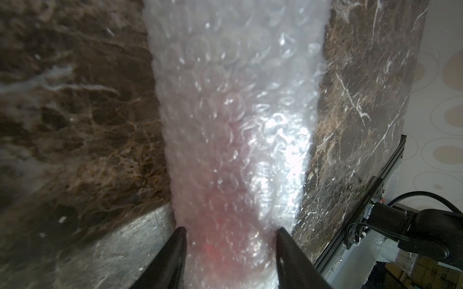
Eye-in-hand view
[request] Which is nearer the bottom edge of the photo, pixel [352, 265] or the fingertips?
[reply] Pixel [352, 265].
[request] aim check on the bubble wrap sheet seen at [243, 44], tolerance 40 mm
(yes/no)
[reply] No.
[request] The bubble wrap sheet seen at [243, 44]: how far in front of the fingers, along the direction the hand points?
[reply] 9 mm.
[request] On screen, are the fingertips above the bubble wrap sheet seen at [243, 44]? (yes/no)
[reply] No.
